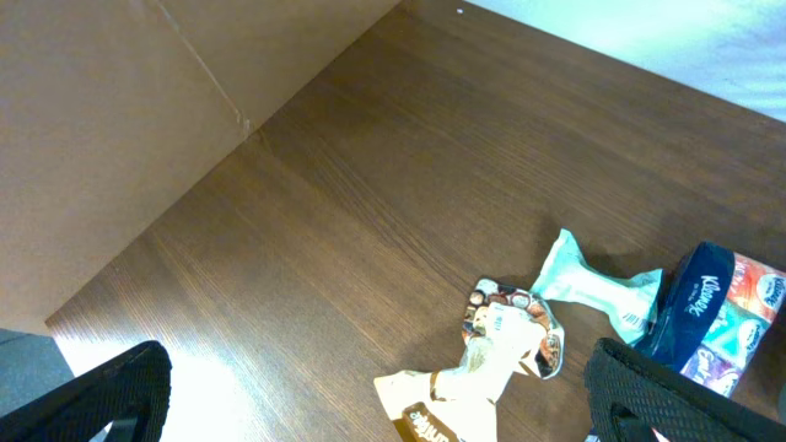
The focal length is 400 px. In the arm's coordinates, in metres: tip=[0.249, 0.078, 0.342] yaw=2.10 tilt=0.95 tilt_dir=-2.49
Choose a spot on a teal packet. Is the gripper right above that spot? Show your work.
Teal packet: pixel (571, 283)
Where the gripper would land: (446, 413)
Gap right in the picture ≈ 0.133 m
Gap up in the picture ≈ 0.120 m
Picture right, in the arm's axes = (cos(yaw), sin(yaw)) = (cos(2.10), sin(2.10)) = (-0.505, 0.863)
Picture up, in the arm's axes = (-sin(yaw), cos(yaw)) = (-0.863, -0.505)
Move = gap right · picture right + gap up · picture up = 0.133 · (-0.505, 0.863) + 0.120 · (-0.863, -0.505) = (-0.171, 0.054) m
Goal = tip + move = (0.249, 0.078) + (-0.171, 0.054) = (0.078, 0.132) m
Distance to move = √((-0.171)² + 0.054²) = 0.179 m
Lined up (within 0.02 m)? 0.179 ≥ 0.02, so no
